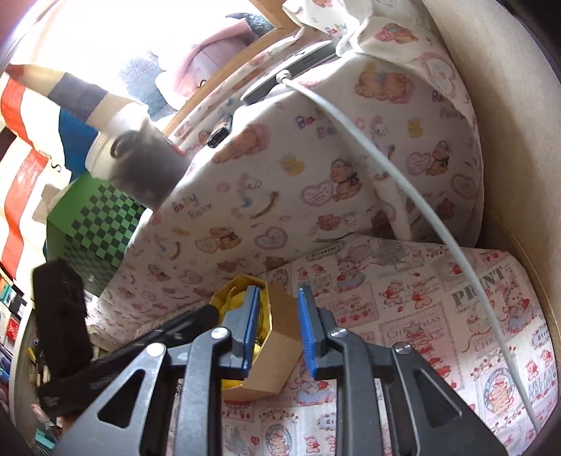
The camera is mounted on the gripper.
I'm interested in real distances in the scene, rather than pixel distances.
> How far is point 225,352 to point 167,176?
Approximately 188 mm.
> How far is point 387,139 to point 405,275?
Approximately 112 mm.
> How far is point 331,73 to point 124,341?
Approximately 828 mm.
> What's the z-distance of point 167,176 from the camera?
Approximately 193 mm.
